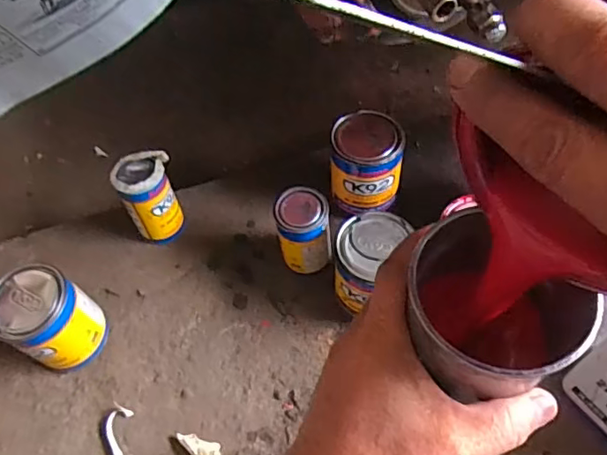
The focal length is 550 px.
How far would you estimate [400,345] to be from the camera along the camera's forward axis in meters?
0.266

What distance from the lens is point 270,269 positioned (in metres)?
0.838

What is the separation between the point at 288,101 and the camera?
4.032ft

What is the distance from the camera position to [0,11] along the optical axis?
0.261 meters

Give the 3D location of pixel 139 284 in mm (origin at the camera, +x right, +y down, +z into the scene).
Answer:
(-251, 87, 845)

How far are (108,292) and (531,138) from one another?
2.543 feet

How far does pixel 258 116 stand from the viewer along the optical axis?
1238 millimetres

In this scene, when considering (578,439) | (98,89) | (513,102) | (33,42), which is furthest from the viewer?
(98,89)

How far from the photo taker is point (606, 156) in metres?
0.144

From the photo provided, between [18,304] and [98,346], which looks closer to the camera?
[18,304]

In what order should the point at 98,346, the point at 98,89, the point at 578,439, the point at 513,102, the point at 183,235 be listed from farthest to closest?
the point at 98,89
the point at 183,235
the point at 98,346
the point at 578,439
the point at 513,102

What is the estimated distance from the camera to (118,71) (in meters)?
1.115

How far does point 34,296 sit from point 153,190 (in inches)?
8.14

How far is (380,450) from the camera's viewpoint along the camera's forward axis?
0.814 feet

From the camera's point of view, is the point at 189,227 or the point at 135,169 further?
the point at 189,227

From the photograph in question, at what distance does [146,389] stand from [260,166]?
0.645 metres

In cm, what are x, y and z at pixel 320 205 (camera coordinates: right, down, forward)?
(2.3, -3.0, 73.7)

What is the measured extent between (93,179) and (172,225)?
424 mm

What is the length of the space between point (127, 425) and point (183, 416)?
0.243 feet

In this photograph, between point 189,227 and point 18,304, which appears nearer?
point 18,304

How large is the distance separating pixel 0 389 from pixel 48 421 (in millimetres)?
95

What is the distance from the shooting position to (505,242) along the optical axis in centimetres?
23.5

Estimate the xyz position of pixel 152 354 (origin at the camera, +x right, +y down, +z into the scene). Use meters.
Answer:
(-0.215, 0.181, 0.782)
